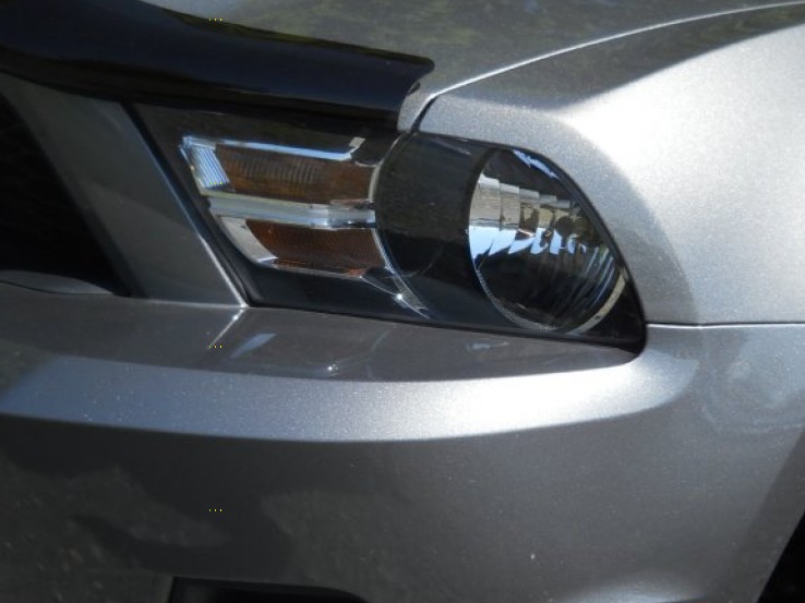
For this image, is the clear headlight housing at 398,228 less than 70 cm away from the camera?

no

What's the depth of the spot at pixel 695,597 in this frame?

I'd estimate 160.2 cm.

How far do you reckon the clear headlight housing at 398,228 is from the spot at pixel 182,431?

Around 23.7 cm.

